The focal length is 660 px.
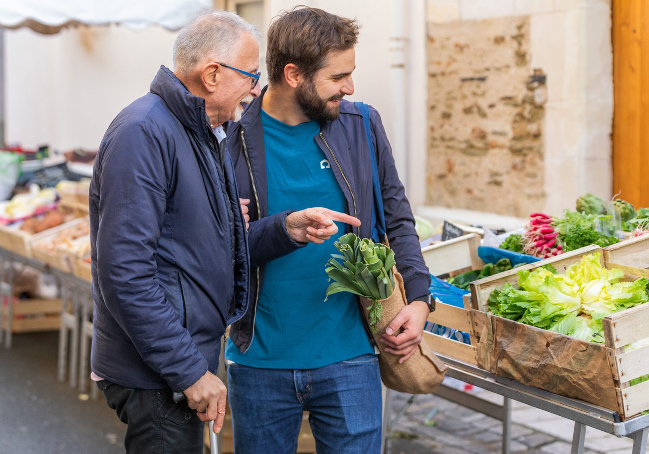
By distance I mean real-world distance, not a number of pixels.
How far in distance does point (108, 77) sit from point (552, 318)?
9686mm

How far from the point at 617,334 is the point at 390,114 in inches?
166

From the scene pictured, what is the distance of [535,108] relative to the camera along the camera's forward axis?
5.05m

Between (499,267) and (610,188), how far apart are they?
2283mm

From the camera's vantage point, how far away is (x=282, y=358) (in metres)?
2.20

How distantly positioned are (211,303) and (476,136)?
4080 mm

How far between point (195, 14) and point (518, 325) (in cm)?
149

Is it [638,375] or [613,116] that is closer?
[638,375]

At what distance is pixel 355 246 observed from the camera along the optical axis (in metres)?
2.14

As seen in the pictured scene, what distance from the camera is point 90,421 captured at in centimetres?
480

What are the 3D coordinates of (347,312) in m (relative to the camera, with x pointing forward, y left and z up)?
(2.26, -0.08, -0.29)

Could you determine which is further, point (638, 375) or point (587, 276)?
point (587, 276)

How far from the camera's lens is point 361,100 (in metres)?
6.16

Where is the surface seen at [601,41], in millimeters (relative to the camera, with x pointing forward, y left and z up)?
(4676, -1959, 1308)

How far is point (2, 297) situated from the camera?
22.2 feet

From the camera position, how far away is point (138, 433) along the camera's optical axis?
1.92m

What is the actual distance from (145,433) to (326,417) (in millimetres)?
601

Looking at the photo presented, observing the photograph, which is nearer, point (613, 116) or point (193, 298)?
point (193, 298)

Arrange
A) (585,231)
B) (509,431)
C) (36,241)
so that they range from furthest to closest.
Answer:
(36,241) > (509,431) > (585,231)

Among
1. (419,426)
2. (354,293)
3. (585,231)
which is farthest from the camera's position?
(419,426)

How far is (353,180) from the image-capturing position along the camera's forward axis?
87.5 inches

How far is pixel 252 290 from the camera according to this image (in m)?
2.22

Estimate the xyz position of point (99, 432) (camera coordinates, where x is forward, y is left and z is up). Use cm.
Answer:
(460, 156, -143)
